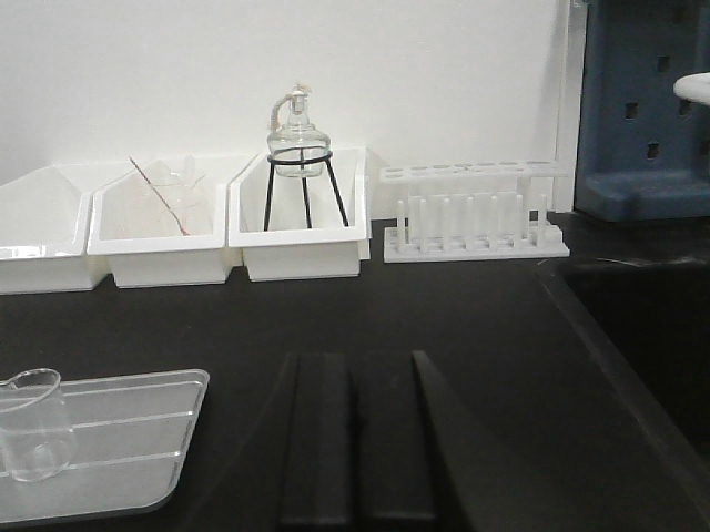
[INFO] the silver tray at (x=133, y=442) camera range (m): 0.39
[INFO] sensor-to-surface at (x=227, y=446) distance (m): 0.39
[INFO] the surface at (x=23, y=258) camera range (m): 0.63
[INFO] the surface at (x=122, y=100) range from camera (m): 0.79
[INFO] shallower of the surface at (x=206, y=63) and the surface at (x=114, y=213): surface at (x=114, y=213)
